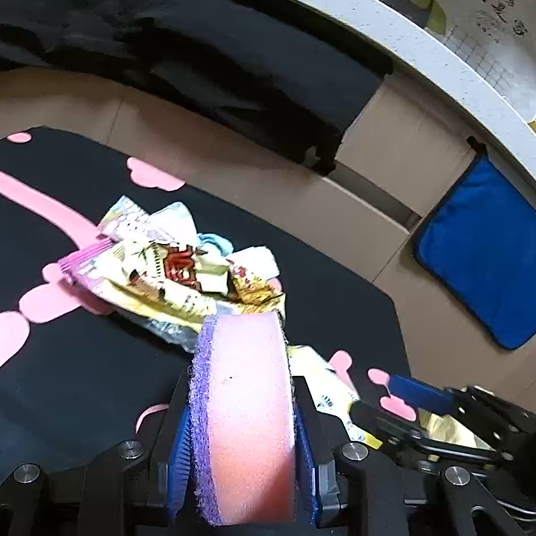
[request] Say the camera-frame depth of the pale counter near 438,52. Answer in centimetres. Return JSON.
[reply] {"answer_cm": 29}
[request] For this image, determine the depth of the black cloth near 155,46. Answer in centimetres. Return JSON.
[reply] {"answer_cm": 33}
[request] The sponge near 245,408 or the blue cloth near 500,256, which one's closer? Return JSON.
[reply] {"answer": "sponge"}
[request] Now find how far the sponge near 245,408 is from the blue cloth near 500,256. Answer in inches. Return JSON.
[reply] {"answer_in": 21}
